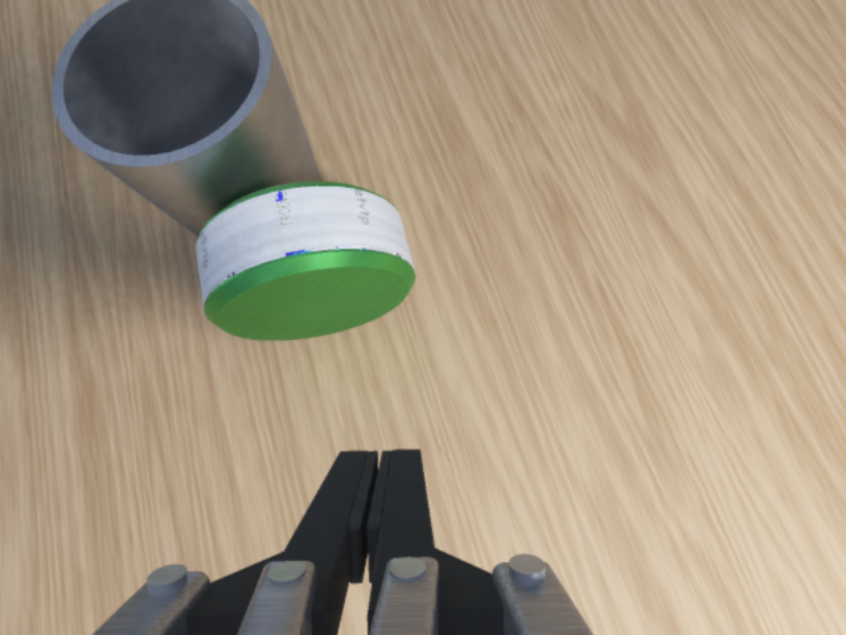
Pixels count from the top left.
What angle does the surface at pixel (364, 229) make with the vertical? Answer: 48 degrees
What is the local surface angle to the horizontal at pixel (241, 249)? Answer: 19 degrees
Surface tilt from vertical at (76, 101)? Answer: 1 degree
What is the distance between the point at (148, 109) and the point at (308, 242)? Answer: 11.4 centimetres
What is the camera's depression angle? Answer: 73 degrees
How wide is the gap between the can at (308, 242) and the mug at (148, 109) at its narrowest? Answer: 0.7 centimetres
